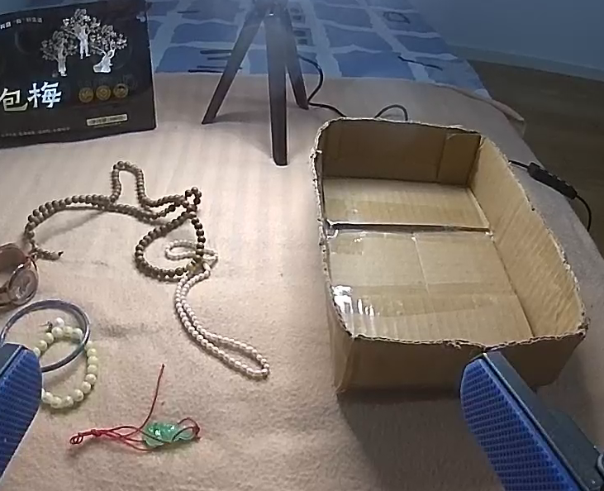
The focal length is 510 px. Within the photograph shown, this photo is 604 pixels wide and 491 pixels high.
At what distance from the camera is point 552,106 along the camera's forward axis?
1599 mm

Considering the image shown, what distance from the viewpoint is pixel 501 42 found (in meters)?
1.810

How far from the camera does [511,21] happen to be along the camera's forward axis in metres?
1.749

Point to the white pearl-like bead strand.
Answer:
(219, 338)

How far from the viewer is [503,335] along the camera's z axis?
0.358 metres

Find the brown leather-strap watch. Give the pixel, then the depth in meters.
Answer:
[2,278], 0.367 meters

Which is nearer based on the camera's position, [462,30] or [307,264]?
[307,264]

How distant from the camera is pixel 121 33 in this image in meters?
0.505

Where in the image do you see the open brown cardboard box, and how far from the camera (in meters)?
(541, 239), 0.376 meters

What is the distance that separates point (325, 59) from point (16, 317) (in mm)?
647

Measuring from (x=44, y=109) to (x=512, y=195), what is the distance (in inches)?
19.52

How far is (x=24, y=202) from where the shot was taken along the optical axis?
44.3 cm

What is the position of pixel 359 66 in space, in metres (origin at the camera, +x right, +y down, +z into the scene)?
(0.097, -0.289, 0.792)

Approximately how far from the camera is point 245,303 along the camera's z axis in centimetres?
37.7

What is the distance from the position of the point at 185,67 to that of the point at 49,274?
482 millimetres

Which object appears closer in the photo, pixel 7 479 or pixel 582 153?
pixel 7 479

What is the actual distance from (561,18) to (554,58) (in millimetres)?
177

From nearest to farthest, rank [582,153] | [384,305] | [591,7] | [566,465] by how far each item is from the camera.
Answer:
[566,465], [384,305], [582,153], [591,7]

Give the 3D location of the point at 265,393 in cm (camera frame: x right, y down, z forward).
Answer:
(-2.2, 9.7, 32.2)

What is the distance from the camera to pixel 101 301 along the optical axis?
36.4 centimetres

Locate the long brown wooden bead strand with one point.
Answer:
(116, 202)
